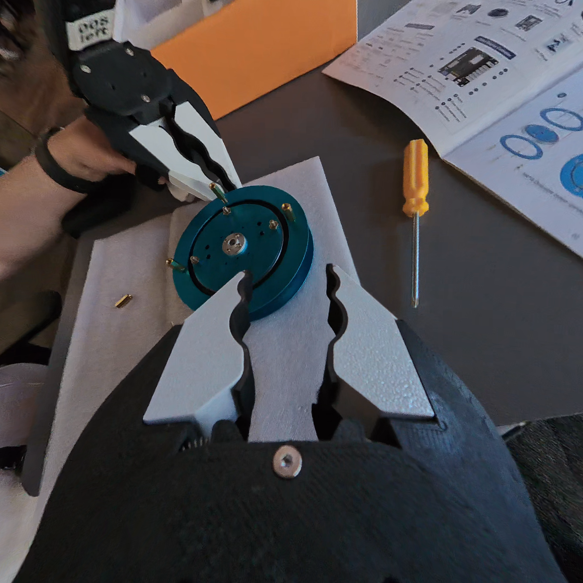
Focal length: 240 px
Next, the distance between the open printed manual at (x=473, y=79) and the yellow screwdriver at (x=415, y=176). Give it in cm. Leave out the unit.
10.8
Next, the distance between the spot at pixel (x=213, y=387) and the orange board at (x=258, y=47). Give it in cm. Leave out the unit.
36.1
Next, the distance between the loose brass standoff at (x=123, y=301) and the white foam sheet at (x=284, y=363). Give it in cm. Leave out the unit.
17.6
